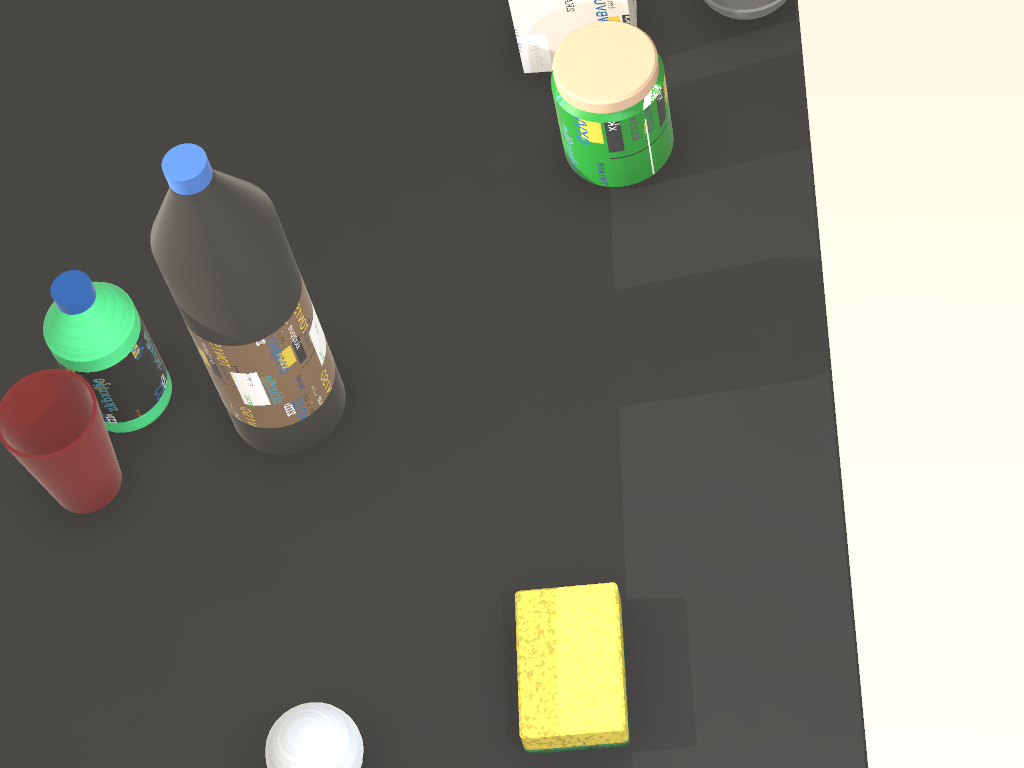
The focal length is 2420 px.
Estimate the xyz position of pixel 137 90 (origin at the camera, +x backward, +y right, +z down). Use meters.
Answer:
(-2.011, -0.312, -0.244)

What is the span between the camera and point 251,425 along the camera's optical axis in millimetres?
1778

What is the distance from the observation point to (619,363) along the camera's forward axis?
1.809 meters

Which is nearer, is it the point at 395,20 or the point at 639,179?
the point at 639,179

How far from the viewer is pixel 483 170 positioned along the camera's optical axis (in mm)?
1918

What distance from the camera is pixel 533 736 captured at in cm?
163.2

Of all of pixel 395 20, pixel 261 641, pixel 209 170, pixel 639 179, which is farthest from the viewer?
pixel 395 20

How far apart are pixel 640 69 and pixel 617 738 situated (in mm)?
507

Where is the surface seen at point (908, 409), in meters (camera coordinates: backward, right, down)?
(-2.606, 0.427, 0.027)

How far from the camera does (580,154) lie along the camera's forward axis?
186.4 centimetres

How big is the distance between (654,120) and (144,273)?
42.2 centimetres

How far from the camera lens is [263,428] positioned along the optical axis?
1.777 meters

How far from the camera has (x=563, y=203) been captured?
74.45 inches

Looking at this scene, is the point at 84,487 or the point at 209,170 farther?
the point at 84,487

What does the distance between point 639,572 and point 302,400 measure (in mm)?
275

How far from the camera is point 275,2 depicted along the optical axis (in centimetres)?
203.9

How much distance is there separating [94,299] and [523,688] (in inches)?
16.44
